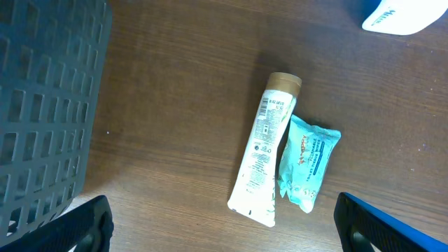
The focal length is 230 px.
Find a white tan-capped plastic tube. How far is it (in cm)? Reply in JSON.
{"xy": [253, 197], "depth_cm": 32.4}
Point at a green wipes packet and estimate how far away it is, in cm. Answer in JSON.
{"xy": [313, 140], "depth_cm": 32.0}
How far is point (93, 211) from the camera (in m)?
0.087
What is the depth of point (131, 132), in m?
0.353
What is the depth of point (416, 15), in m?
0.314
